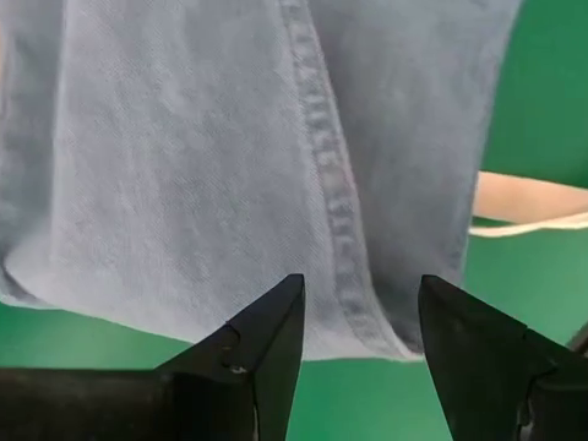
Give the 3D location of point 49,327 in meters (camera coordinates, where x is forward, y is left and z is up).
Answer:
(0.248, 0.150, -0.066)

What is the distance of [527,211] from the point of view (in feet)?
0.701

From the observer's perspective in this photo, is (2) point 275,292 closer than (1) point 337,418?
Yes

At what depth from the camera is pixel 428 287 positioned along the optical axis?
0.313 feet

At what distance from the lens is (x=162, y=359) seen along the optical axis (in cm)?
24.7

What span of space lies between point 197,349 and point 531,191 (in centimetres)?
21.0

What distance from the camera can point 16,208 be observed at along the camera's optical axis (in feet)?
0.657

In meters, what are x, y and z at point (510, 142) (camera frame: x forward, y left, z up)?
(0.210, -0.118, 0.043)

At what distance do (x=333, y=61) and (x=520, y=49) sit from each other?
10.5 cm

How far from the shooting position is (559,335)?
0.754 feet

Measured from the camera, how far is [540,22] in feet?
0.644

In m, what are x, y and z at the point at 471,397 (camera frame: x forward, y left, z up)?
(0.072, -0.033, -0.033)

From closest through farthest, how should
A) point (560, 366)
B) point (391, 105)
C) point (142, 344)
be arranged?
1. point (560, 366)
2. point (391, 105)
3. point (142, 344)

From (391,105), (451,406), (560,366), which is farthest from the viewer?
(391,105)

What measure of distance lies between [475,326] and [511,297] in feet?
0.602

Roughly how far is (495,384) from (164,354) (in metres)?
0.221

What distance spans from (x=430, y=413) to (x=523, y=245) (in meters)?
0.121

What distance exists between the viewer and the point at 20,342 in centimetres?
25.3

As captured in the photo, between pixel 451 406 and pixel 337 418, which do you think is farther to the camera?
pixel 337 418

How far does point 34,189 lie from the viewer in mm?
200

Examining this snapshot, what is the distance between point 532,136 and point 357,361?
16.5cm

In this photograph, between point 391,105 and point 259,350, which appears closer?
point 259,350

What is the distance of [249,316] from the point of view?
0.078m
